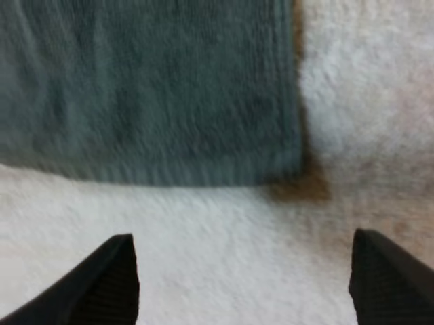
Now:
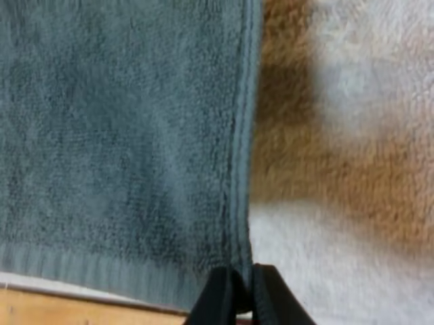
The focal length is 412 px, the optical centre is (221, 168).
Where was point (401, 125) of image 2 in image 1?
out of view
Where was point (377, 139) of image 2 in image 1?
out of view
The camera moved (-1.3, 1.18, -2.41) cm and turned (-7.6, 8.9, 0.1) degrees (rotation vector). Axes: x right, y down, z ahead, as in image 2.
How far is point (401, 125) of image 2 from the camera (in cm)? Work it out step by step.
Same point in image 1: out of view, so can't triangulate
Depth ≈ 17.0 cm
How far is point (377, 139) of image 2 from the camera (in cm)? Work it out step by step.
Same point in image 1: out of view, so can't triangulate
Depth ≈ 17.5 cm
